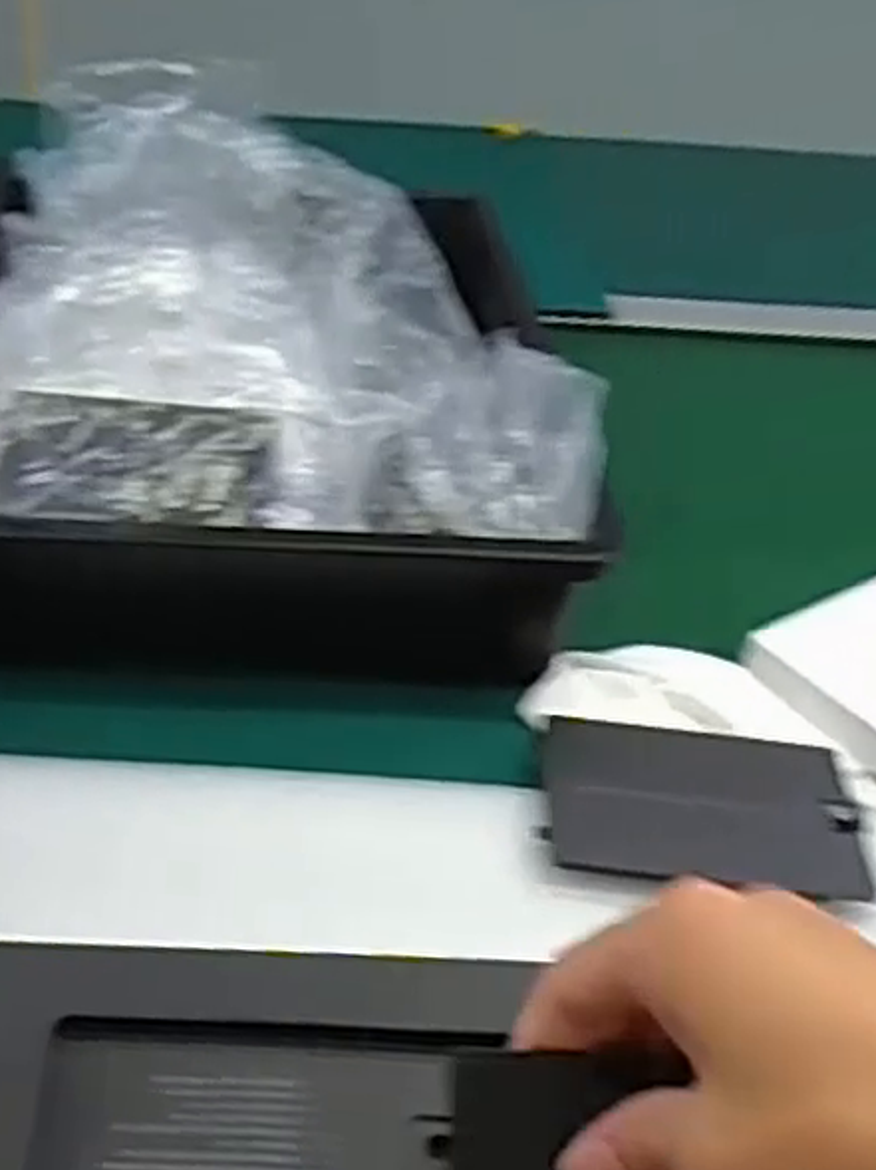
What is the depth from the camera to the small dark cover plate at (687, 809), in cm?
50.3
